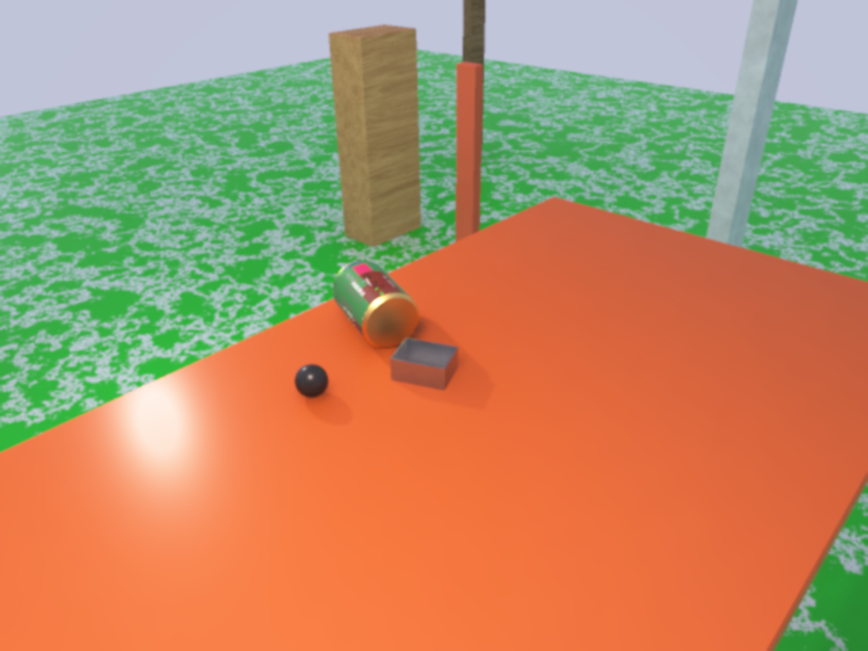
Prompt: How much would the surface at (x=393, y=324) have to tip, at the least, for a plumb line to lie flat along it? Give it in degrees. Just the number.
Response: 0

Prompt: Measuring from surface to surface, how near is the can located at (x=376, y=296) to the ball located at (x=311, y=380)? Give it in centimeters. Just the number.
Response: 7.5

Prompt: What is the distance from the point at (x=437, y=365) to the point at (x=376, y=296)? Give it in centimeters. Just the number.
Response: 10.7

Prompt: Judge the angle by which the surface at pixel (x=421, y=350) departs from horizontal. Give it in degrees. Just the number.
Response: 90

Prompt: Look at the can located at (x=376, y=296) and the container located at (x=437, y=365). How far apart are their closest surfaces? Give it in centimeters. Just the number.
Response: 2.6

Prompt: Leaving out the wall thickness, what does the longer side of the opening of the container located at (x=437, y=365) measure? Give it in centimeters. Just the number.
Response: 6.1

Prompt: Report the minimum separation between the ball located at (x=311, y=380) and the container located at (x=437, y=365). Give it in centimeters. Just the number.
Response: 7.0

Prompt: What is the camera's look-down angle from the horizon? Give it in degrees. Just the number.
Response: 30

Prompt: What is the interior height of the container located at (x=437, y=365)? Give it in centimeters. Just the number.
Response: 2.7

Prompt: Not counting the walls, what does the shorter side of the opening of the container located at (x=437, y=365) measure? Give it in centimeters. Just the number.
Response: 4.4

